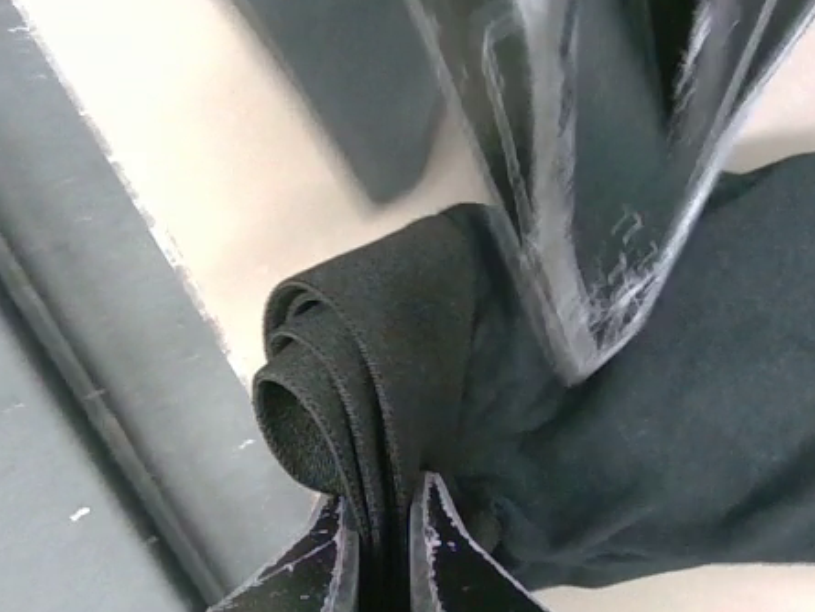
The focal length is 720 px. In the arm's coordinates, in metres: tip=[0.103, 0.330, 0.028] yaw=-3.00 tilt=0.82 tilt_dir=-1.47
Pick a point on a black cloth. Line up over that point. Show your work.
Black cloth: pixel (799, 405)
Where the gripper would land: (390, 480)
Offset right in the picture ≈ 0.089 m
Offset up in the picture ≈ 0.018 m
Picture right, in the arm's axes = (cos(yaw), sin(yaw)) = (cos(-3.00), sin(-3.00)) = (-0.990, -0.141)
Picture up, in the arm's axes = (-sin(yaw), cos(yaw)) = (0.141, -0.990)
Move = offset right * picture right + offset up * picture up = 0.089 * (-0.990, -0.141) + 0.018 * (0.141, -0.990) = (-0.086, -0.030) m
Goal = tip + move = (0.103, 0.330) + (-0.086, -0.030) = (0.017, 0.300) m
Distance to move = sqrt((-0.086)^2 + (-0.030)^2) = 0.091 m
Lined up already (within 0.02 m)? 0.091 >= 0.02, so no
